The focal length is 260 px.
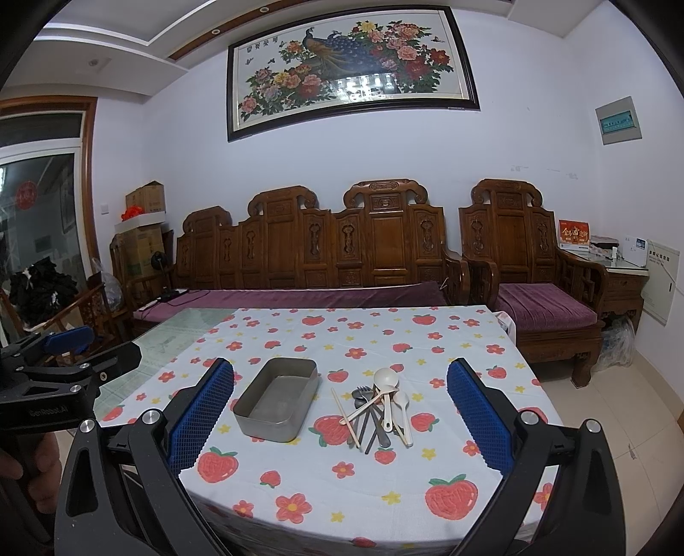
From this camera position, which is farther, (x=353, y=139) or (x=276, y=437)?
(x=353, y=139)

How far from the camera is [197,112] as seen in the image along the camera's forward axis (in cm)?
164.3

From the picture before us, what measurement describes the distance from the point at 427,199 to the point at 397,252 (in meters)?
0.379

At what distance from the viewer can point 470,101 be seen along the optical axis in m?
1.233

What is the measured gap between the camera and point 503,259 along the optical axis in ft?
4.593

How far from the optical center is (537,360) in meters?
0.903

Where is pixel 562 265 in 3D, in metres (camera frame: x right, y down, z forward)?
(1.372, -0.144, 1.196)

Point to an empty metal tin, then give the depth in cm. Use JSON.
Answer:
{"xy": [279, 400], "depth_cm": 52.5}

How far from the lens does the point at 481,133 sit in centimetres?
129.4

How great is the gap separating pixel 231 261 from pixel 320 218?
750mm

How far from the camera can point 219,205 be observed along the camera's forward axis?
1848mm

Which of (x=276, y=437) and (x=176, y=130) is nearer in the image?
(x=276, y=437)

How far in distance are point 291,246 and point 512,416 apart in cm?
172.4

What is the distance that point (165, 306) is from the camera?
1544 mm

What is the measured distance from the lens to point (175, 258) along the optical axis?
79.86 inches

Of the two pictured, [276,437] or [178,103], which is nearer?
[276,437]

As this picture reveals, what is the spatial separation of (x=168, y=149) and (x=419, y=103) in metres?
2.159

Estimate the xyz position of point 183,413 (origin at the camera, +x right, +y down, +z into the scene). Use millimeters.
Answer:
(-55, 44, 73)
